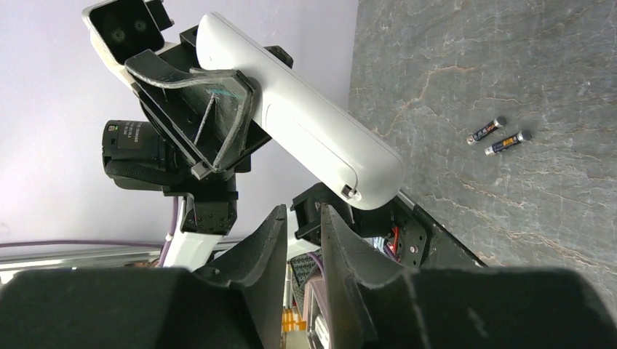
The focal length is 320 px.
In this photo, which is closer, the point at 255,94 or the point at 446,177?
the point at 255,94

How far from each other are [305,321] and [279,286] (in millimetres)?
861

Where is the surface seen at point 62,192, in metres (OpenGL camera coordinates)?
(-0.514, -0.037, -0.657)

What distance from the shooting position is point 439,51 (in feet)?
1.226

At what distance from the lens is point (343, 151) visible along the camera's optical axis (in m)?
0.148

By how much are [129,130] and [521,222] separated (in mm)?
364

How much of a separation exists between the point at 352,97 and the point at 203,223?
414mm

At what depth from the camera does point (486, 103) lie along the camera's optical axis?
1.009 feet

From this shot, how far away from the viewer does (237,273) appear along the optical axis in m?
0.071

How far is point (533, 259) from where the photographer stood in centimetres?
26.5

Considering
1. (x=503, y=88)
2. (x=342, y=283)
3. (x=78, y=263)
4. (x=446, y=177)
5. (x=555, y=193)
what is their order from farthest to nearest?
(x=78, y=263) > (x=446, y=177) > (x=503, y=88) > (x=555, y=193) > (x=342, y=283)

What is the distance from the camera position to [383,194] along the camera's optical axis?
15.1 centimetres

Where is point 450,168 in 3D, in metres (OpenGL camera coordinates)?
(0.166, 0.008, -0.364)

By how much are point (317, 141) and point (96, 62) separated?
0.610 metres

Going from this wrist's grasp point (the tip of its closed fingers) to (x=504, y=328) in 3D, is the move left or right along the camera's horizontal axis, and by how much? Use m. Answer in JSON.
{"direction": "right", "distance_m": 0.020}

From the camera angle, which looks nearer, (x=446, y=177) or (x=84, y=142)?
(x=446, y=177)

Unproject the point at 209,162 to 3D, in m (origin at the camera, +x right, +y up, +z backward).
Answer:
(-0.066, 0.008, -0.212)

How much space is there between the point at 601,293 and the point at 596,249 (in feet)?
0.098

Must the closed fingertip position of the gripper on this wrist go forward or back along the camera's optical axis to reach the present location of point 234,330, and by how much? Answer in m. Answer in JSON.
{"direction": "back", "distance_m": 0.093}

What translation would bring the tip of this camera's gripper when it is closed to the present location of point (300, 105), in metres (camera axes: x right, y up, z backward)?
(-0.002, 0.051, -0.004)

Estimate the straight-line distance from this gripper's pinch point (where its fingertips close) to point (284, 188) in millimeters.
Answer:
624

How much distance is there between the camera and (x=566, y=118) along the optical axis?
23.5cm

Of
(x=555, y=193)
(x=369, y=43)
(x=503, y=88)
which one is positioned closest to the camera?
(x=555, y=193)

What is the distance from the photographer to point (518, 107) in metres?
0.274

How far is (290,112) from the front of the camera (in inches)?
6.16

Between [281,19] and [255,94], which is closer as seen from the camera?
[255,94]

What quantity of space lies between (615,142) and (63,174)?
2.725 feet
